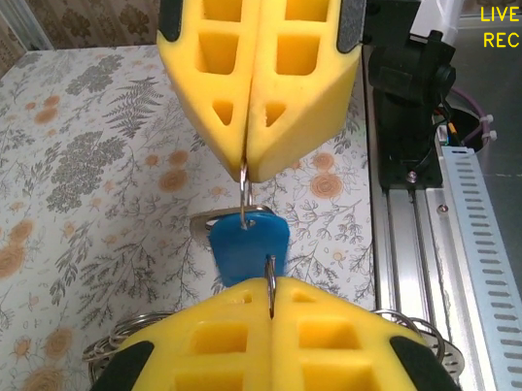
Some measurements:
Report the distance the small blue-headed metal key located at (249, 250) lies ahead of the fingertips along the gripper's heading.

about 1.3 cm

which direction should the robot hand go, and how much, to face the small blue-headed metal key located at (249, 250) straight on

left by 0.6 cm, up by 0.4 cm

